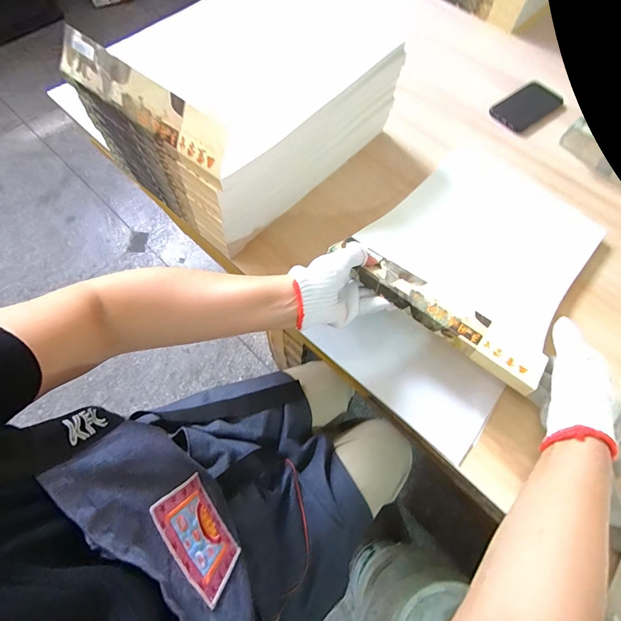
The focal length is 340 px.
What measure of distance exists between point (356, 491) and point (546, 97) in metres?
0.800

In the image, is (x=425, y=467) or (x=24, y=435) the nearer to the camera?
(x=24, y=435)

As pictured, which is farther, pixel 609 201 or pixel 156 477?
pixel 609 201

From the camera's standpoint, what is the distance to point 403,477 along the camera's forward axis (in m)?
0.570

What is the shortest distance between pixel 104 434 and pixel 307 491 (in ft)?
1.086

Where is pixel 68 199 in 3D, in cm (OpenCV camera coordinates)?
(-105.6, -48.2, 147.1)

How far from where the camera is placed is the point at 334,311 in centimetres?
37.2

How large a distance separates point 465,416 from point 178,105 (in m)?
0.473

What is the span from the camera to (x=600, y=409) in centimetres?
32.3

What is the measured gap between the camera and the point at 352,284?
411 millimetres

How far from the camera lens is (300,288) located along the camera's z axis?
0.344m

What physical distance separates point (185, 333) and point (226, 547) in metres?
0.198

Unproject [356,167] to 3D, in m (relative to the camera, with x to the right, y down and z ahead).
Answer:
(0.076, -0.237, 0.559)

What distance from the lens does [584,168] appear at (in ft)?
1.926

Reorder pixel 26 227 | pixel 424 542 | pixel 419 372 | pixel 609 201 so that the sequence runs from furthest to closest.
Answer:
pixel 26 227 → pixel 424 542 → pixel 609 201 → pixel 419 372

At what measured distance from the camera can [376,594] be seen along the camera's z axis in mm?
707

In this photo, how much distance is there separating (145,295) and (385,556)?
887 mm

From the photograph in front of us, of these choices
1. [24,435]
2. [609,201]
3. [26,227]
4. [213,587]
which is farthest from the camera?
[26,227]

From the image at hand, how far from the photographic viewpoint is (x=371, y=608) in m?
0.676

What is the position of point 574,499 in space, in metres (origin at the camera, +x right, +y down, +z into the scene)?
(0.207, 0.148, 0.265)

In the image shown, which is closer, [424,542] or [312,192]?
[312,192]

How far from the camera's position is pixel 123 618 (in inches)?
7.20

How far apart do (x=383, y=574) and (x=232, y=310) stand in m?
0.776
